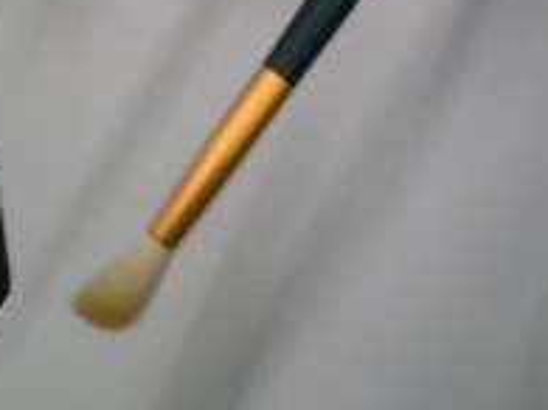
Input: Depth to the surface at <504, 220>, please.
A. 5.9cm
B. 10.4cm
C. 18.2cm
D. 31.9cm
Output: C
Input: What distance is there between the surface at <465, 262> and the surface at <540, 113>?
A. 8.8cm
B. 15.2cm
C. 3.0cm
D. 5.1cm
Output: D
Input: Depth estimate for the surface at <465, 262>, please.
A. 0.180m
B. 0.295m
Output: A
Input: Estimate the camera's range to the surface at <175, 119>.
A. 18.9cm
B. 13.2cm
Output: A
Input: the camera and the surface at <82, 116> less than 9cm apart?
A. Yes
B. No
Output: B
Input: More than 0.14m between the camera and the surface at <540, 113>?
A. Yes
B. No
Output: A
